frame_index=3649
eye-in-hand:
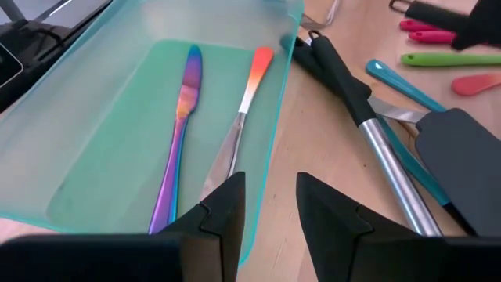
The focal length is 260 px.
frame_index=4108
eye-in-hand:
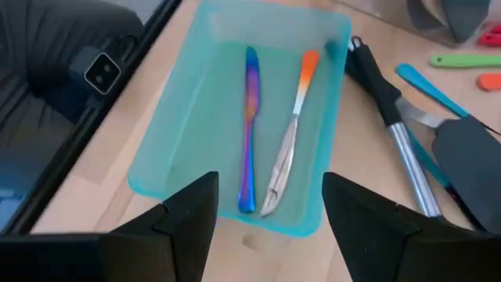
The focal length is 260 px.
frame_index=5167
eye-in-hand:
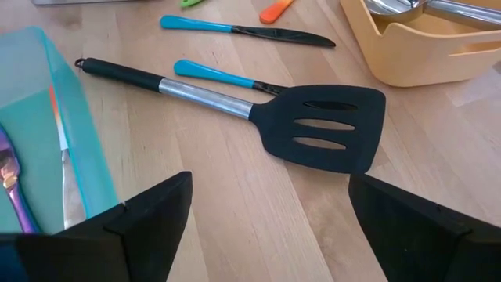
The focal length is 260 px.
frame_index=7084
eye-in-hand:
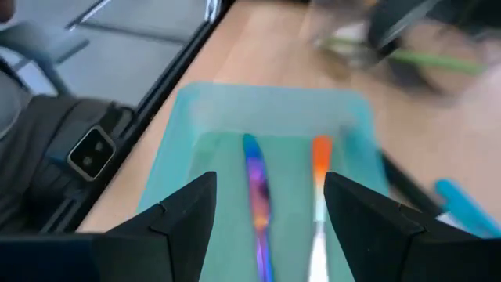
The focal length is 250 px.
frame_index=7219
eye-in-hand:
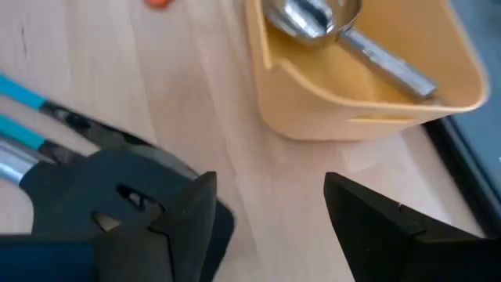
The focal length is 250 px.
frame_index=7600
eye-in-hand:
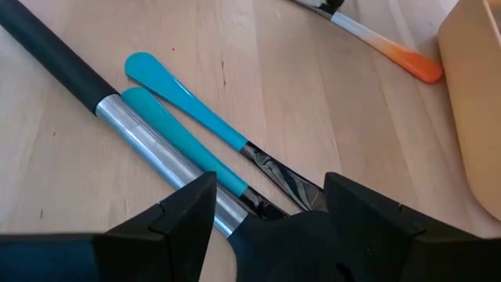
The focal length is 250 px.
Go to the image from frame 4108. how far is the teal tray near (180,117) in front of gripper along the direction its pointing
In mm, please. 230 mm
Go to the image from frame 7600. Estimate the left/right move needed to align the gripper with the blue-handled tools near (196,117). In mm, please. left by 45 mm
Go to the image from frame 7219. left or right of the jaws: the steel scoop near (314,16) right
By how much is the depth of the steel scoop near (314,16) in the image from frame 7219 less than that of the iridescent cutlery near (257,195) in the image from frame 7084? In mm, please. 45 mm
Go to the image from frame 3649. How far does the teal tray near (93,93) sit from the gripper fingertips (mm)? 255 mm
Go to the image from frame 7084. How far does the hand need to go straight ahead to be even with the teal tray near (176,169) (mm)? 133 mm
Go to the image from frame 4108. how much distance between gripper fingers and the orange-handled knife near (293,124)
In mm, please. 221 mm
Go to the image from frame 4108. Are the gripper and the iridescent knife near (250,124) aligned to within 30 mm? no
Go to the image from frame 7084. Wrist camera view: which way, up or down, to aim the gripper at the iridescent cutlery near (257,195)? down
